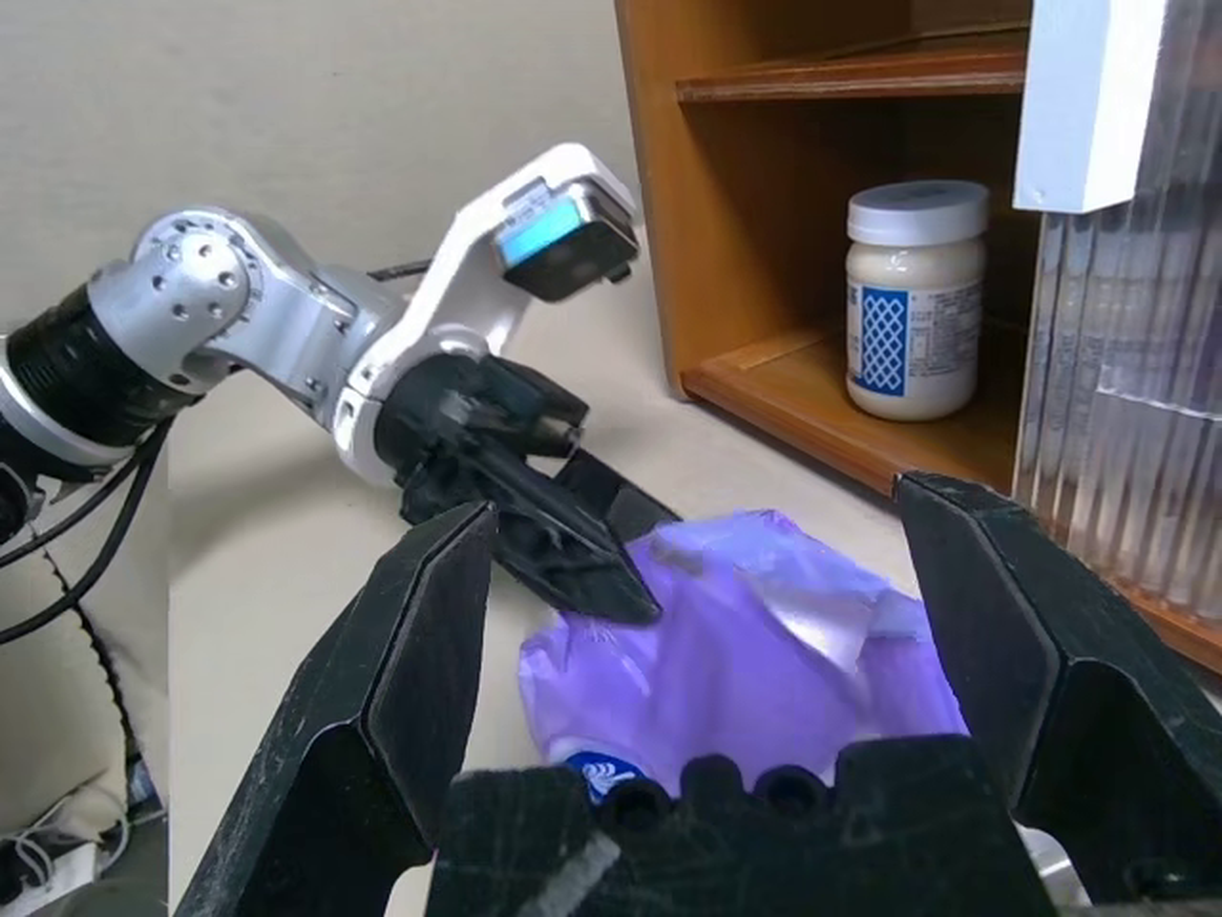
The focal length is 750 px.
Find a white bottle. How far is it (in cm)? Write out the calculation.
Pixel: (913, 262)
Opposite edges: (849, 297), (980, 303)
Span in the image = √((980 - 849)² + (303 - 297)²) = 131 px
Real span ≈ 4.7 cm
Distance = focal length · real span / span in the image = 750 · 4.7 / 131 = 26.9 cm
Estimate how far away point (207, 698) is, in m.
0.225
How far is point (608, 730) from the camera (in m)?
0.162
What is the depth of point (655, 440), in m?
0.361
